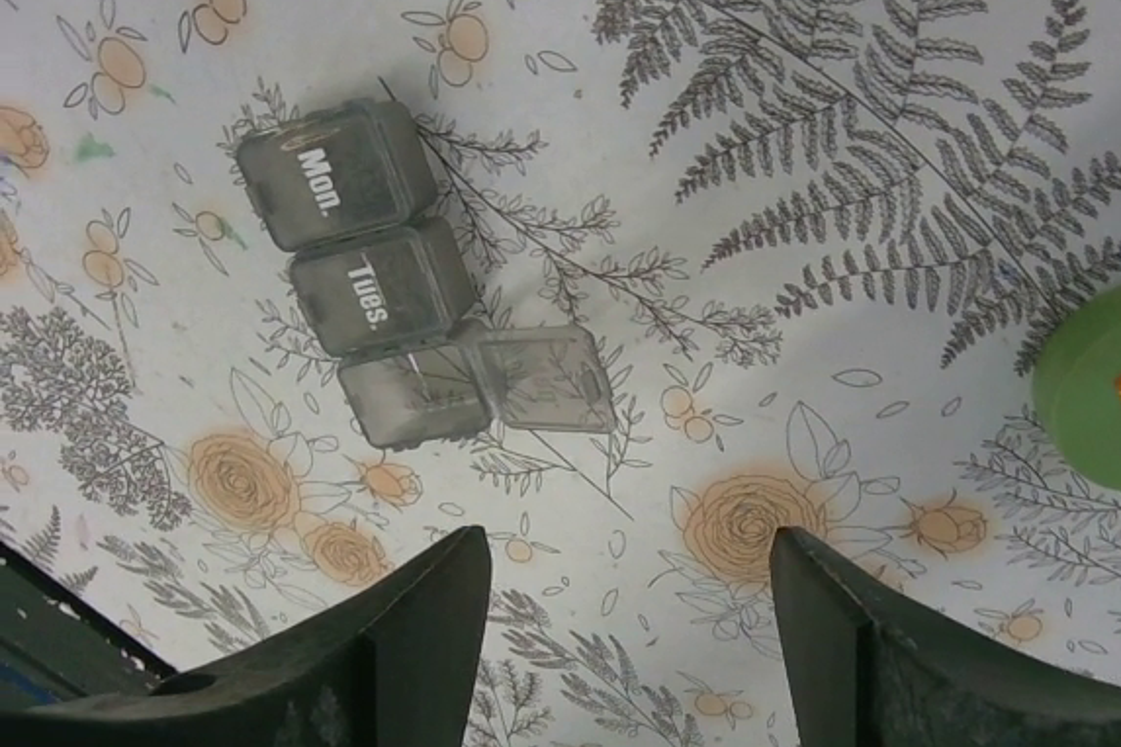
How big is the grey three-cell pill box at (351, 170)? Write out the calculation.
Actual span ≈ 4.2 cm
Edges: (255, 203), (422, 147)
Span in pixels = √((422 - 255)² + (203 - 147)²) = 176 px
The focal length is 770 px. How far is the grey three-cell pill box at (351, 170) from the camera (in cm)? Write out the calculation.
Distance = focal length · actual span / span in pixels = 770 · 4.2 / 176 = 18.4 cm
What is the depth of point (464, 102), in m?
0.188
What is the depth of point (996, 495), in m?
0.215
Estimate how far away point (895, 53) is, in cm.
16.7
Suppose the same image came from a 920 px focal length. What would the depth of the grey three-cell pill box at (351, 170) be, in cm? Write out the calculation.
Distance = focal length · actual span / span in pixels = 920 · 4.2 / 176 = 22.0 cm
